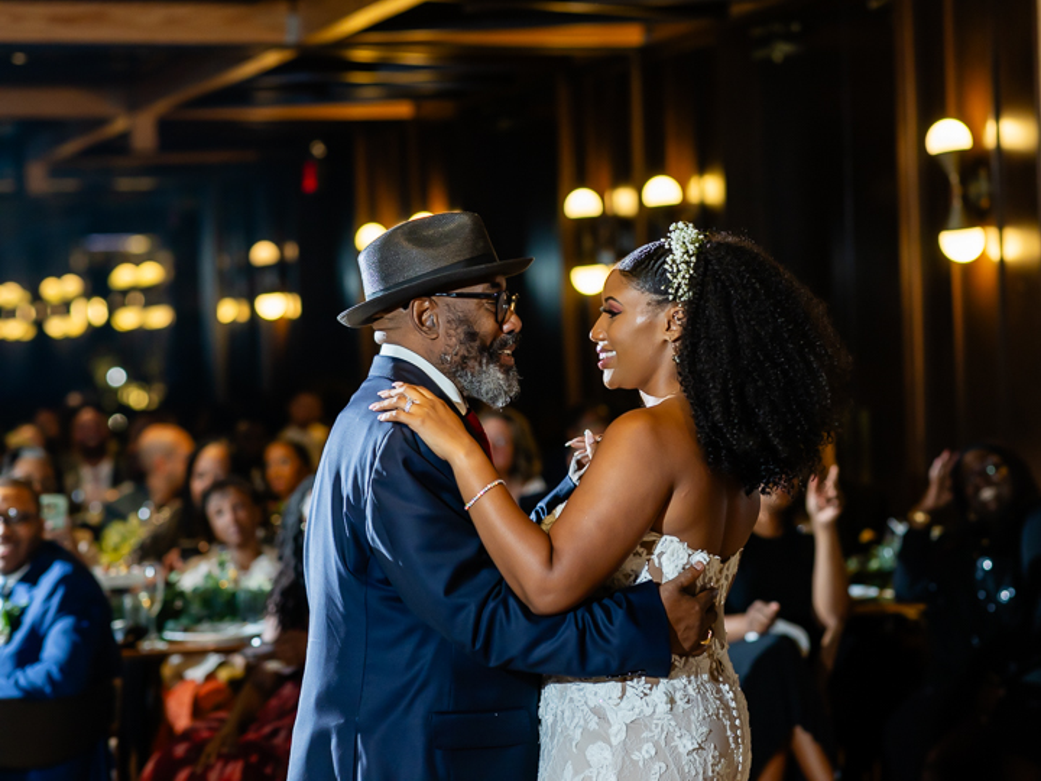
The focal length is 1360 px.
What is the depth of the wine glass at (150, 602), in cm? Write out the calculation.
Endpoints: (156, 562), (149, 634)
True size ~ 26.4 cm
Size in the image = sqrt((156 - 149)**2 + (634 - 562)**2) = 72 px
Distance from the camera = focal length * true size / size in the image = 1360 * 26.4 / 72 = 498.7 cm
